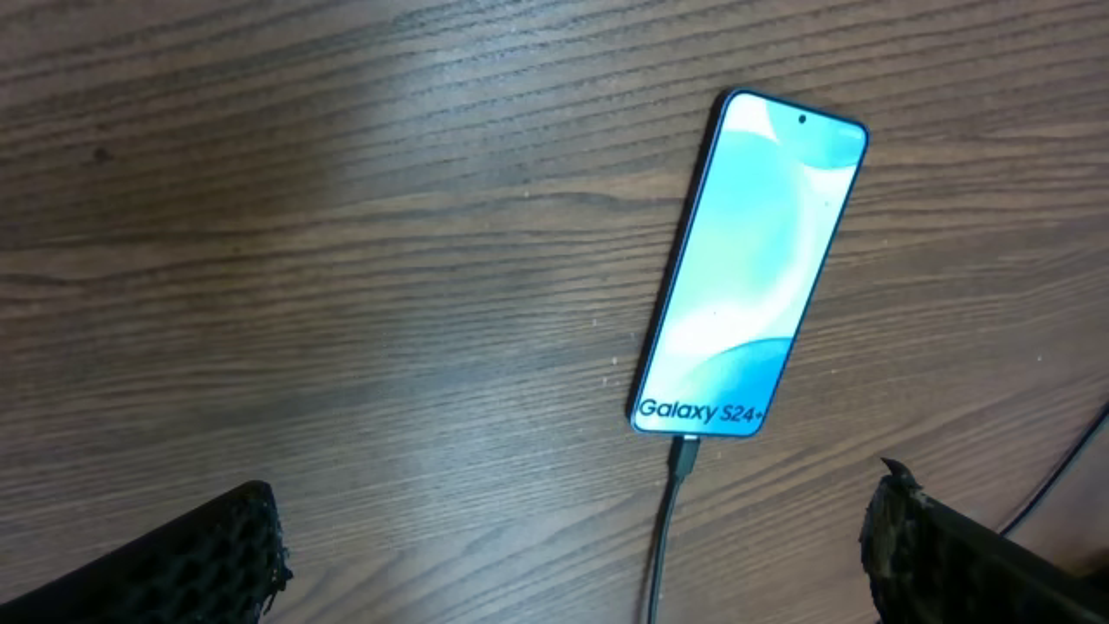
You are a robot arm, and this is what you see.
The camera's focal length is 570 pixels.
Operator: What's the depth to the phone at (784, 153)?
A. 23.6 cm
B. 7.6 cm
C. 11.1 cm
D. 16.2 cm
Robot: A. 23.6 cm
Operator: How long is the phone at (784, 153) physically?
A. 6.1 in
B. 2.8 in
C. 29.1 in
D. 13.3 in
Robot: A. 6.1 in
